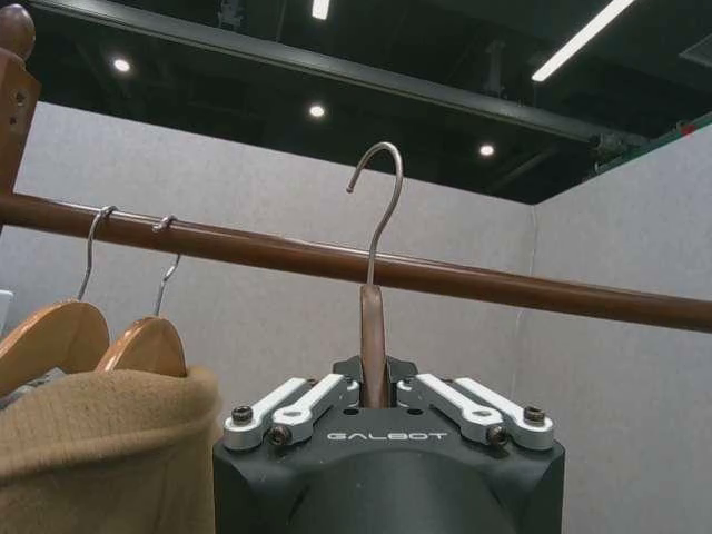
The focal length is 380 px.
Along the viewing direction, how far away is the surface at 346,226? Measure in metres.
0.915 metres from the camera.

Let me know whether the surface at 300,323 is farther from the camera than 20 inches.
Yes

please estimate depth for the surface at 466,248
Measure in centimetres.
About 98.7 centimetres from the camera.

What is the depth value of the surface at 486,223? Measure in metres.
Maybe 1.004 metres.

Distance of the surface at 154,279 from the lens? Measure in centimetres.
That's 80.1 centimetres.

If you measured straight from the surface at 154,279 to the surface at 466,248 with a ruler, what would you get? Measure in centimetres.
Estimated: 73.0 centimetres.

